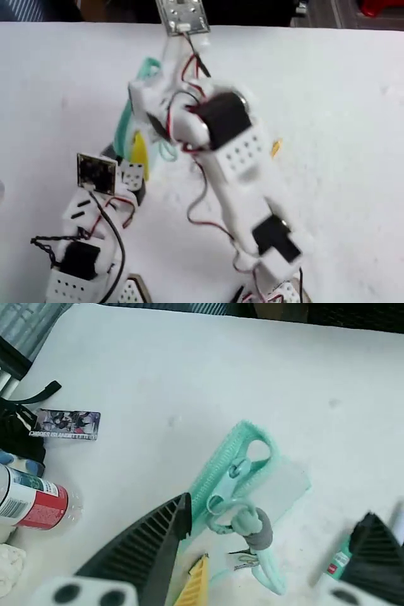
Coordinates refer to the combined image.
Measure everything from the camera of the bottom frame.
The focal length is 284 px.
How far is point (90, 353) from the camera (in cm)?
53.2
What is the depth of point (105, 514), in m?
0.400
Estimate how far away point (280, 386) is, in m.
0.394
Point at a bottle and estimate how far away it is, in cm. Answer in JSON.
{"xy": [31, 499], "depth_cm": 33.0}
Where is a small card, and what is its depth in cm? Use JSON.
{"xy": [66, 423], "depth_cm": 45.1}
